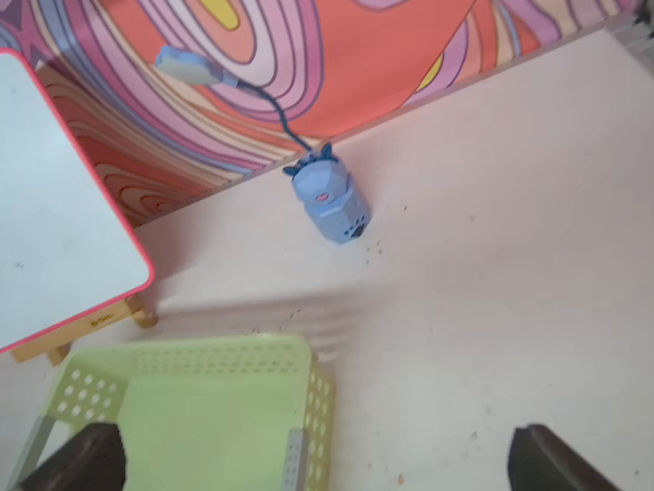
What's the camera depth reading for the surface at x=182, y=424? Approx. 16.8 inches
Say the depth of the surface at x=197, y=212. Approx. 24.5 inches
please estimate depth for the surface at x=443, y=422 Approx. 13.2 inches
